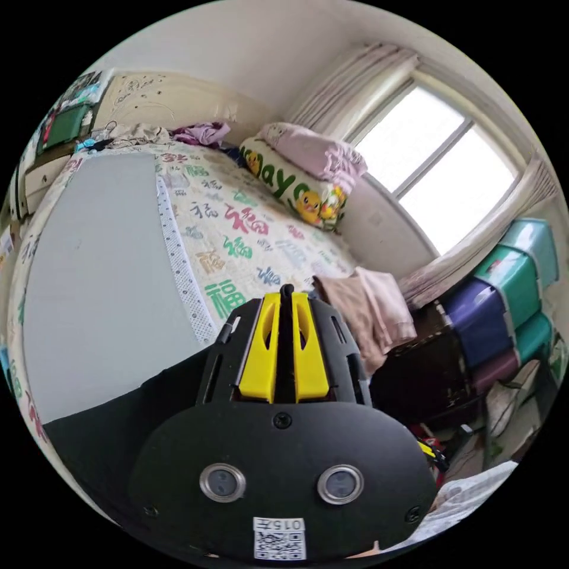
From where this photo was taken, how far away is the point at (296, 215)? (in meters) 1.045 m
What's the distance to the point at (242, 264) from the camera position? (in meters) 0.498 m
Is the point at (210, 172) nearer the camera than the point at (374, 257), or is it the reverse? the point at (210, 172)
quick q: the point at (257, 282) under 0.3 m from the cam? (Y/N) N
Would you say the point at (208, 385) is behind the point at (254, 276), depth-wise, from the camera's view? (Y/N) N
